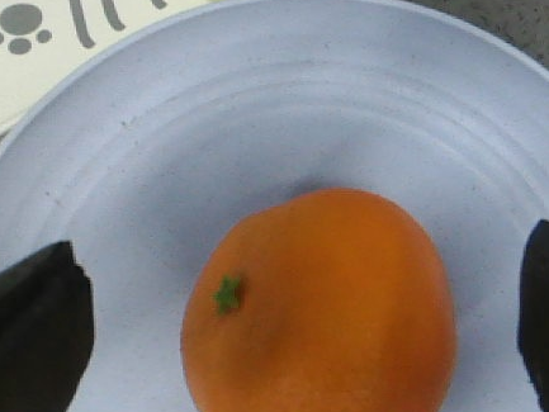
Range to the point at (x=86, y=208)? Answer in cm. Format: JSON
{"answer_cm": 21}
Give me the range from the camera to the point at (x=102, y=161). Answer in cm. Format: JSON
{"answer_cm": 21}
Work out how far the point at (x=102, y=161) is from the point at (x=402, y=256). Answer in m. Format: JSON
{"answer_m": 0.11}
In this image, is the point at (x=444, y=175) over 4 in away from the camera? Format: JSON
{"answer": true}
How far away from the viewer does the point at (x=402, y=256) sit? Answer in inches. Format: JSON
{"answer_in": 6}
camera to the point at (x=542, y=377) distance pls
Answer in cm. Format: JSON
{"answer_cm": 10}
